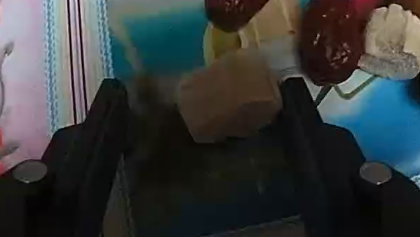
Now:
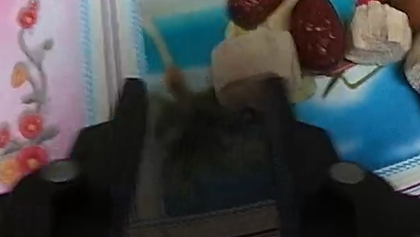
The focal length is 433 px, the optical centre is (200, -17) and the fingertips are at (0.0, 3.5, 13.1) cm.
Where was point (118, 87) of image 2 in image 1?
[83, 95]
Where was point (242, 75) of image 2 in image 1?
[221, 85]
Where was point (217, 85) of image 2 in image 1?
[192, 96]
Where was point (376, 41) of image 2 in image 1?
[390, 49]
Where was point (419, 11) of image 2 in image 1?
out of view
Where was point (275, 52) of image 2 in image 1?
[256, 59]
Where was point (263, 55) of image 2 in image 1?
[245, 63]
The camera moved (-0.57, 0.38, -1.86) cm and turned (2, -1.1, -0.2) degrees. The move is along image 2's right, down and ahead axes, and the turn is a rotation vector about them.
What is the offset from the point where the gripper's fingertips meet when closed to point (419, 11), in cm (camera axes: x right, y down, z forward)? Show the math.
Same point in image 1: out of view, so can't triangulate
Depth ≈ 13.8 cm
Right of the camera ≈ 7.7 cm
Down from the camera ≈ 1.0 cm
Offset = (right, down, depth) − fingertips = (7.7, 1.0, 13.8) − (0.0, 3.5, 13.1) = (7.7, -2.5, 0.7) cm
Would closing now pinch that exact spot? no
